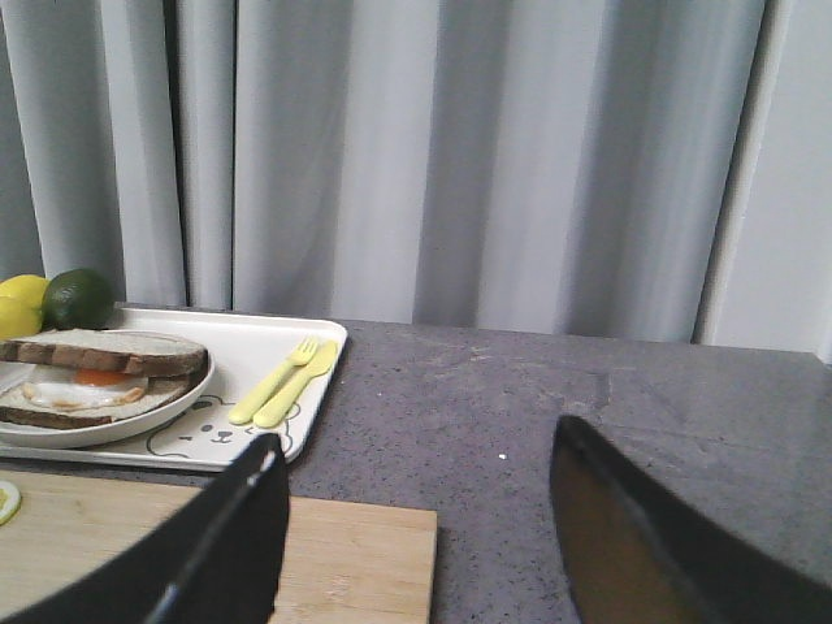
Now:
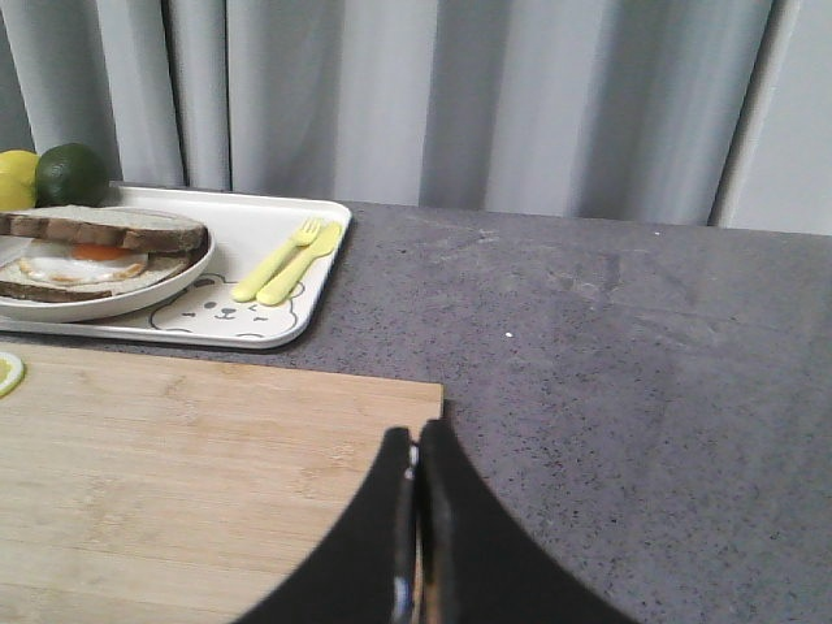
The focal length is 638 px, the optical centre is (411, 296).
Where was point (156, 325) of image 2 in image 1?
[153, 450]
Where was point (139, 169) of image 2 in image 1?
[144, 290]
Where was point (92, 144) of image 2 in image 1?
[100, 267]
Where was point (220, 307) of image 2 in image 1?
[216, 430]
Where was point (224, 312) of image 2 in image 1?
[220, 436]
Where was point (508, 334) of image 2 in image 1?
[502, 456]
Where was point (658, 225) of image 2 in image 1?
[644, 343]
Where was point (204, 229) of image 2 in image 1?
[205, 352]
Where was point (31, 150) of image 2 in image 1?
[41, 274]
